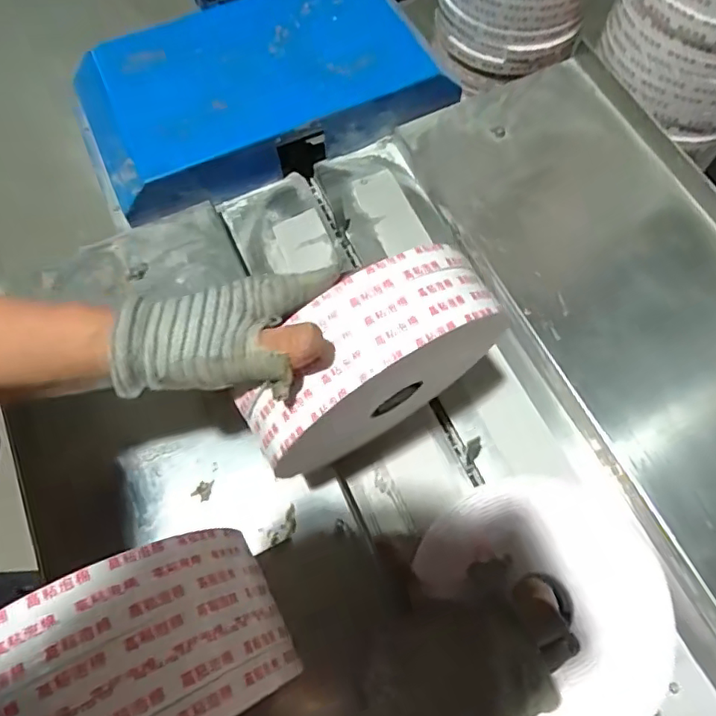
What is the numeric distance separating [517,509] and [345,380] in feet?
0.67

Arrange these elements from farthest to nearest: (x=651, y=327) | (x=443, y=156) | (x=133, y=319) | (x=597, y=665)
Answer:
(x=443, y=156) > (x=651, y=327) > (x=597, y=665) > (x=133, y=319)

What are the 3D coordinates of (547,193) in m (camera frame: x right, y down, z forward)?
(0.185, -0.161, 0.540)

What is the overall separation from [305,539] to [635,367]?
0.31 m

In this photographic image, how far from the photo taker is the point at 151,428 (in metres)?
0.45

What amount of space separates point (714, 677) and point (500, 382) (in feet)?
0.84

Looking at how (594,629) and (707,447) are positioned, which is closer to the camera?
(594,629)

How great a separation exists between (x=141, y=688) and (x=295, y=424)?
0.438 ft

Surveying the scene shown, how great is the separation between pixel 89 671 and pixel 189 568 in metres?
0.06

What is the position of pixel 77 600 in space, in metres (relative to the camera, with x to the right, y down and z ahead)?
(-0.122, 0.105, 0.240)

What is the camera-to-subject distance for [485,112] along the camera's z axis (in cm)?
56.9

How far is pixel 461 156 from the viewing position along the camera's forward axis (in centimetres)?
54.7

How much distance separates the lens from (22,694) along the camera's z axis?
8.67 inches

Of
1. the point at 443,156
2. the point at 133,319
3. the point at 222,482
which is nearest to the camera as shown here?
the point at 133,319

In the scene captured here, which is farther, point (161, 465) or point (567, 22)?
point (567, 22)

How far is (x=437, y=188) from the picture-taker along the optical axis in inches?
21.46

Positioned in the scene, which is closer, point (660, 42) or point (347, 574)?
point (347, 574)

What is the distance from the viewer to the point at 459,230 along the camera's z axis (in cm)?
52.6

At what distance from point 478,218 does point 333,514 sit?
30.5 cm

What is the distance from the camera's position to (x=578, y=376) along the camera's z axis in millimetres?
467

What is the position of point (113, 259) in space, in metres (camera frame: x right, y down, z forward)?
(-0.224, -0.091, 0.508)

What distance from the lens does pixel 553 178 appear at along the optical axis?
545 millimetres

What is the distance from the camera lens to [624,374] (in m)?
0.47
